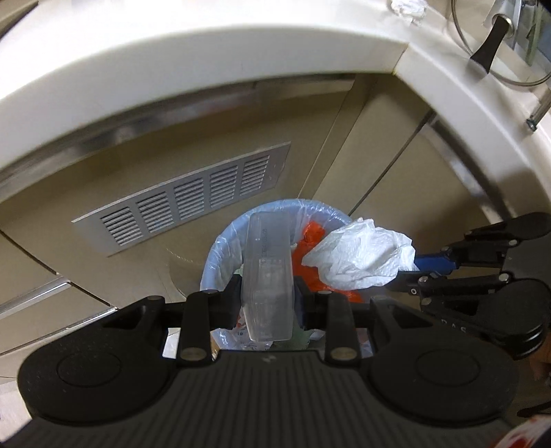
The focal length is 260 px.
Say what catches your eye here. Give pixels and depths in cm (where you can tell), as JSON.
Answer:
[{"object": "louvred vent grille", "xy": [179, 200], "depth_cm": 24.1}, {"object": "clear plastic box", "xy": [269, 261]}, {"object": "white countertop", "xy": [206, 51], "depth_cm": 10.7}]

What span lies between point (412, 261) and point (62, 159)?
263mm

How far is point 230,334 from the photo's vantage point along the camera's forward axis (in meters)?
0.258

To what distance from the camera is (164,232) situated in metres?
0.276

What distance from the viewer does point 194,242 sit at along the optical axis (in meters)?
0.336

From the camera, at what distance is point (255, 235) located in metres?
0.163

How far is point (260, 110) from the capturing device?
0.198 meters

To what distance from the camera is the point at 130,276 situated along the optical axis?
316 mm

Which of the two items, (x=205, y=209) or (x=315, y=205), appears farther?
(x=315, y=205)

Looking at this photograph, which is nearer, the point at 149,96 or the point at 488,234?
the point at 149,96

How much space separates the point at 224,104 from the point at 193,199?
0.370ft

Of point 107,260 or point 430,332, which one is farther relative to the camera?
point 107,260

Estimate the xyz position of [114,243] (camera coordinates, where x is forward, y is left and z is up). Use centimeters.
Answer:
(23.5, 16.1, -2.6)

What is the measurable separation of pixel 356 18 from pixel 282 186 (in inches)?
9.00

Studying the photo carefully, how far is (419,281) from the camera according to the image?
152 mm

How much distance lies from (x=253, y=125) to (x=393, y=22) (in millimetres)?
242

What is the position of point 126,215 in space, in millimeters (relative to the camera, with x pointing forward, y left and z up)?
(212, 131, 3)

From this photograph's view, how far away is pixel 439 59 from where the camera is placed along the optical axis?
179mm
